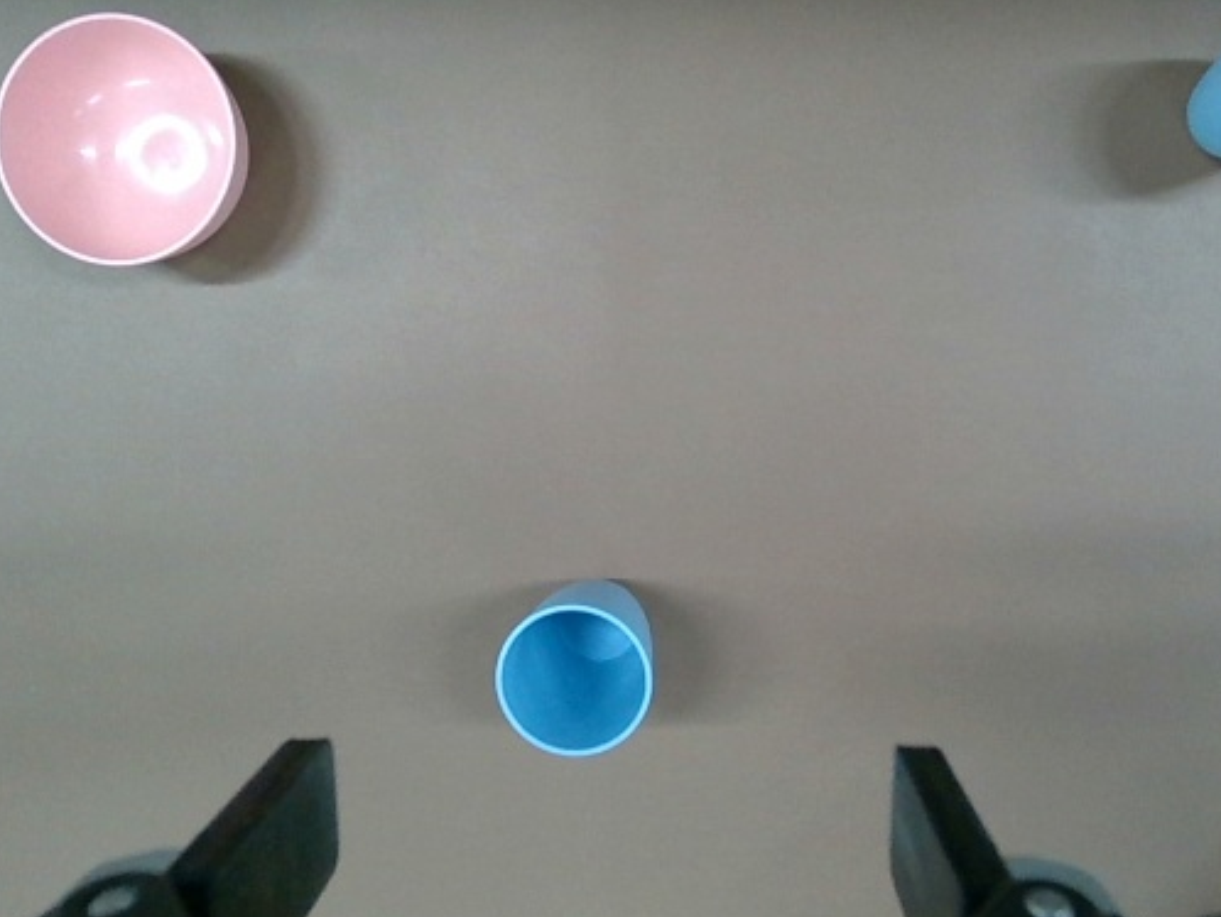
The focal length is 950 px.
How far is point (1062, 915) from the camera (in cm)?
10.2
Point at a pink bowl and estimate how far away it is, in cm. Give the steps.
Location: (116, 138)
Opposite edges: (13, 206), (219, 78)
Size in the image = sqrt((219 - 13)^2 + (206 - 78)^2) = 243 px
Actual size ≈ 13.2 cm
Depth = focal length * actual size / size in the image = 950 * 13.2 / 243 = 51.6 cm
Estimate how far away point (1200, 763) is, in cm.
57.5
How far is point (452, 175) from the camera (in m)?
0.560
